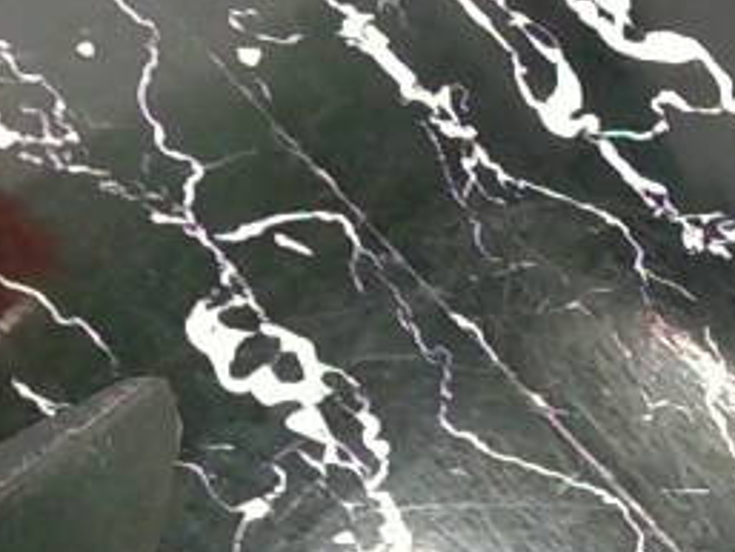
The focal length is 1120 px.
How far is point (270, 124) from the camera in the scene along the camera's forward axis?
348mm

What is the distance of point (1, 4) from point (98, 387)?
0.126 m

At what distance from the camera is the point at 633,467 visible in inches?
12.57

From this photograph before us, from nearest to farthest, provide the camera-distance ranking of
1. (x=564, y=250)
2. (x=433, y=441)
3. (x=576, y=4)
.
(x=433, y=441) → (x=564, y=250) → (x=576, y=4)

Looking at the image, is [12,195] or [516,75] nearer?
[12,195]

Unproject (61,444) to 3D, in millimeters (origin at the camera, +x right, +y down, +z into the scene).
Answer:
(-31, 18, 121)

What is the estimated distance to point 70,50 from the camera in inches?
13.86

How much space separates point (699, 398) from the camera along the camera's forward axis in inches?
12.91

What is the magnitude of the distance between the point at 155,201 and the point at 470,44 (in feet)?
0.370

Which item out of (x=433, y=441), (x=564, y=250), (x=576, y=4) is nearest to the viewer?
(x=433, y=441)

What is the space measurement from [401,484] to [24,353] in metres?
0.109

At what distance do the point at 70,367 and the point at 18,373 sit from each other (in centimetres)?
1.3

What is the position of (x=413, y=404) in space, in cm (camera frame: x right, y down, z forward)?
(1.4, 3.7, 32.1)

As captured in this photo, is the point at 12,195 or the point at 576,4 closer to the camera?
the point at 12,195

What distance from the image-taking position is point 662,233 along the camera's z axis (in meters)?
0.346

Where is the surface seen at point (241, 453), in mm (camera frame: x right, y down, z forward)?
(-34, 49, 313)

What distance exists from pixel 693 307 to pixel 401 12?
0.441 ft

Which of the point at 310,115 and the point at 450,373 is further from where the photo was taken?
the point at 310,115

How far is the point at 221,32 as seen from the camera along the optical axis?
358mm

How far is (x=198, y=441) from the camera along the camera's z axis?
0.313 metres

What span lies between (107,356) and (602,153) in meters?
0.163

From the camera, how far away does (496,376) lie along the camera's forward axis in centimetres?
32.6

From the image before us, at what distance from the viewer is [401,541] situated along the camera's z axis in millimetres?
307
